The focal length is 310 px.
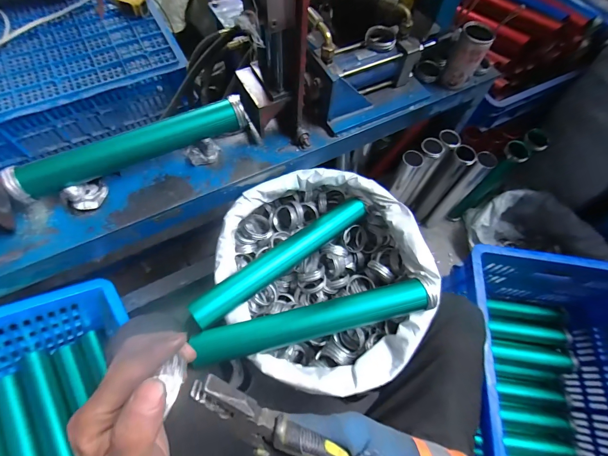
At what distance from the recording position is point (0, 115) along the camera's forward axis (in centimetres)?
71.7

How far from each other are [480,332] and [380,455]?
36.8cm

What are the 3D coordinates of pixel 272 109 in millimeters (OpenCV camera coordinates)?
(-53, -201, 526)

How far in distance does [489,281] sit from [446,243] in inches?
9.29

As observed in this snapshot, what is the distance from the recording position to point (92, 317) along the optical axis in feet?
2.29

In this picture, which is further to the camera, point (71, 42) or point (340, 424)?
point (71, 42)

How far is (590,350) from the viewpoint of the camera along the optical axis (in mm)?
728

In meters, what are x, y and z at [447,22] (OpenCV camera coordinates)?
(0.316, -0.451, 0.676)

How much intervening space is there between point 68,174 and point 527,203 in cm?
115.5

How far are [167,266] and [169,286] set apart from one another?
16.4 cm

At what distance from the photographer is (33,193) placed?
0.46 m

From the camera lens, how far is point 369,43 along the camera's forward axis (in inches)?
23.57

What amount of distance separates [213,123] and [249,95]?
0.08 metres

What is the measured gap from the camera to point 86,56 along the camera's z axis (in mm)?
821

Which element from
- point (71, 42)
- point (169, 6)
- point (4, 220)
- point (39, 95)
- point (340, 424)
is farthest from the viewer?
point (169, 6)

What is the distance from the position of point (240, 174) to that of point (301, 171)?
119 millimetres

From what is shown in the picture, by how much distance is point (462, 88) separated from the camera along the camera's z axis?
681 mm

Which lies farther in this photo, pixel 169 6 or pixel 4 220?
pixel 169 6

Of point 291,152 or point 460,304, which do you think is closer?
point 460,304

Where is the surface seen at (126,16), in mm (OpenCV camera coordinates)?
(-510, -606, 891)

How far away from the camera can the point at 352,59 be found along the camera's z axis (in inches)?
22.91

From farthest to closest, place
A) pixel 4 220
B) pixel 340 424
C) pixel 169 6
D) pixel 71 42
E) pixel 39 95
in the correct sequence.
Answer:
pixel 169 6, pixel 71 42, pixel 39 95, pixel 4 220, pixel 340 424

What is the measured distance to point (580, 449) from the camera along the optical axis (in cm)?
71.3
